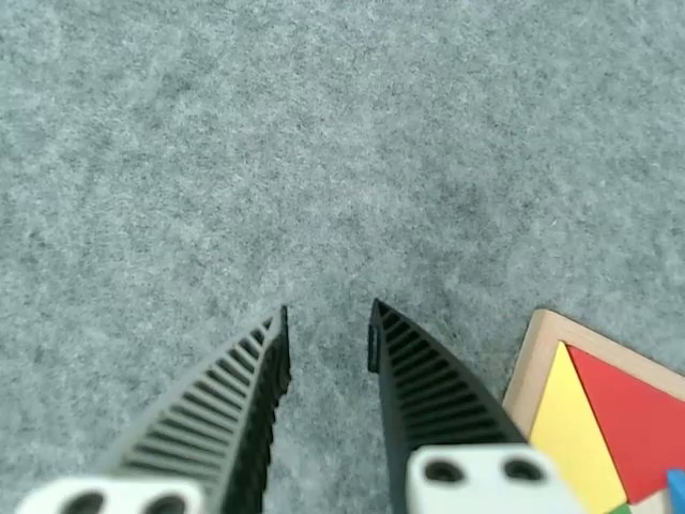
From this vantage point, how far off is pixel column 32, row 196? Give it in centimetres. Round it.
17 cm
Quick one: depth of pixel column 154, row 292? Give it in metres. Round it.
0.18 m
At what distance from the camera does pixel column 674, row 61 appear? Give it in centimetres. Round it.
25 cm
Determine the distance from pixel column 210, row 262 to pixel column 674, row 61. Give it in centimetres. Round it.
26 cm
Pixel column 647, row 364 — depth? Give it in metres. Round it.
0.20 m
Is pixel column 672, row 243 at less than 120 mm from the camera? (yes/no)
No
